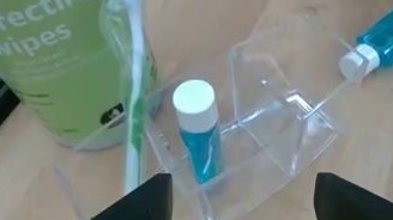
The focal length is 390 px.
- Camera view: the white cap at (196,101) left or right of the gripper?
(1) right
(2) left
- (2)
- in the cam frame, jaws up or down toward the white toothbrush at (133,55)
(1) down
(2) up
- (2)
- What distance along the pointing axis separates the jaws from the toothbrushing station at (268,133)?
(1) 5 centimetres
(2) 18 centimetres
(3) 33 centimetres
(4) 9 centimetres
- (2)
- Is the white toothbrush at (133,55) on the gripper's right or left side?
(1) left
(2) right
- (1)
